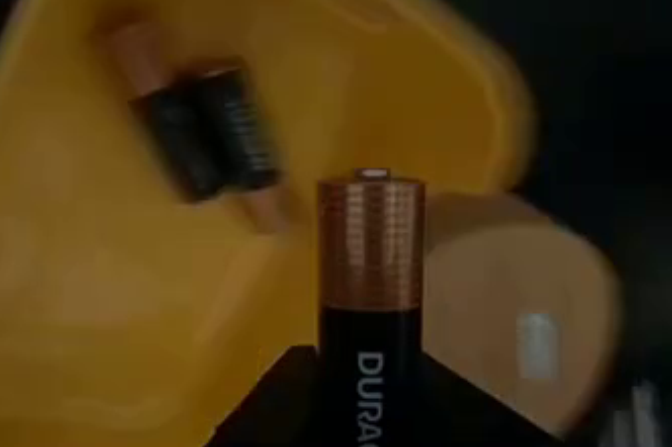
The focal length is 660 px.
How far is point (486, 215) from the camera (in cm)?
19.7
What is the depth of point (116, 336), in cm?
18.9
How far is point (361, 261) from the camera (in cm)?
9.1
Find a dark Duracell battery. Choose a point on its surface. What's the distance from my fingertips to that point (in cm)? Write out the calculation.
Where the fingertips would meet: at (354, 377), depth ≈ 11.0 cm
Dark Duracell battery: at (373, 203), depth ≈ 9.0 cm
Forward = object depth - fingertip depth = 9.0 - 11.0 = -2.0 cm
Right of the fingertips ≈ 0.1 cm
Down from the fingertips ≈ -2.7 cm
Total distance = sqrt(forward^2 + right^2 + down^2) = sqrt((-2.0)^2 + 0.1^2 + (-2.7)^2) = 3.4 cm
